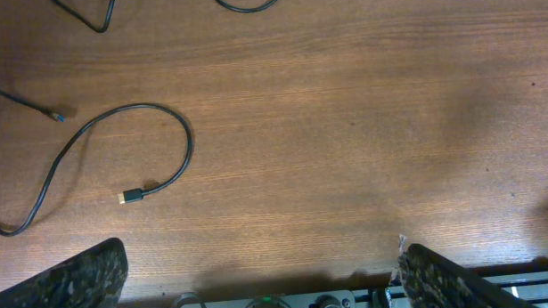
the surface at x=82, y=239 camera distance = 14.3 in.
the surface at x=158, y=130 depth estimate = 15.5 in.
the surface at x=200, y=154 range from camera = 15.3 in.
